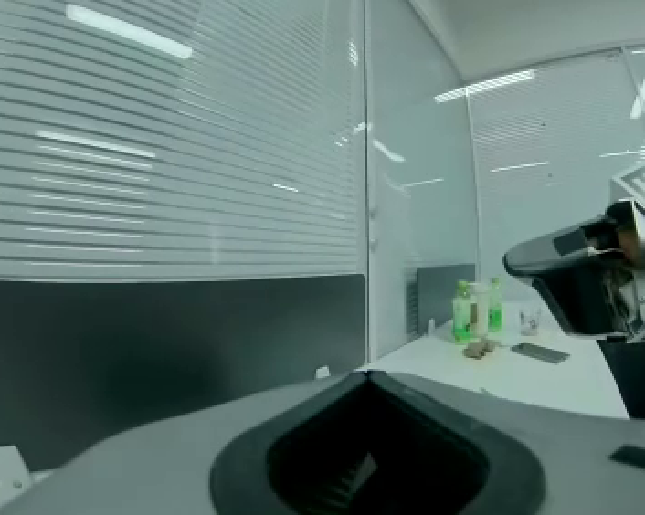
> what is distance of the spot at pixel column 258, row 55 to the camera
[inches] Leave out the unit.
20.0
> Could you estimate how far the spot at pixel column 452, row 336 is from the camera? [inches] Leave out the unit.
36.2
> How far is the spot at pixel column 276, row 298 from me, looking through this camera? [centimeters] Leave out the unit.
50.0
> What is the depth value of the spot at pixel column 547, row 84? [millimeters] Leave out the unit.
1269
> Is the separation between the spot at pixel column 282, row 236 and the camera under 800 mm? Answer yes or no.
yes
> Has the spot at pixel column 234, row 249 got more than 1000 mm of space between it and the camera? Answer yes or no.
no
